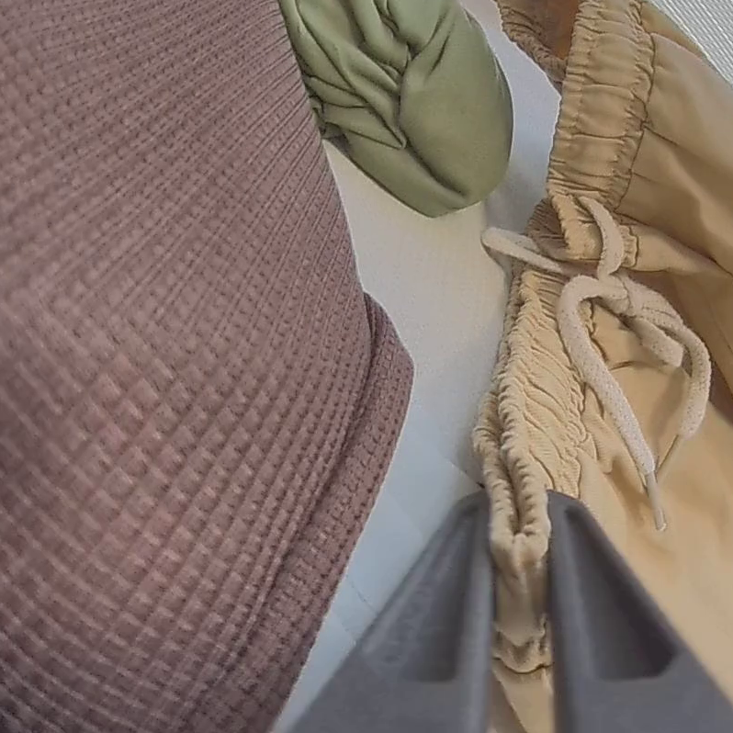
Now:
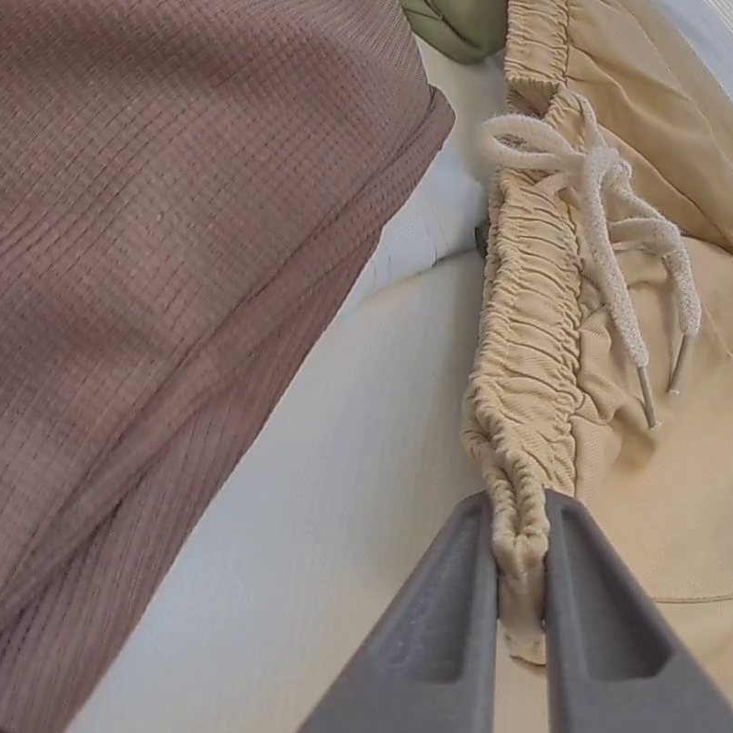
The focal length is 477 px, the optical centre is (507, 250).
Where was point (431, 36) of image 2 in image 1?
[386, 175]
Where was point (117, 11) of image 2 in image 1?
moved
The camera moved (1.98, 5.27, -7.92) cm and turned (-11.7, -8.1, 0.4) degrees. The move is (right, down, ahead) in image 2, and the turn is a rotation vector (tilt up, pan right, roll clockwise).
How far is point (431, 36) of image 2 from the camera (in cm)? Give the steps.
Same point in image 1: (386, 175)
Lens distortion: too large to triangulate
Estimated depth ≈ 21.9 cm
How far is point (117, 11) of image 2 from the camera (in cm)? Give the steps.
Same point in image 1: it moved, so can't triangulate
Estimated depth ≈ 7.3 cm
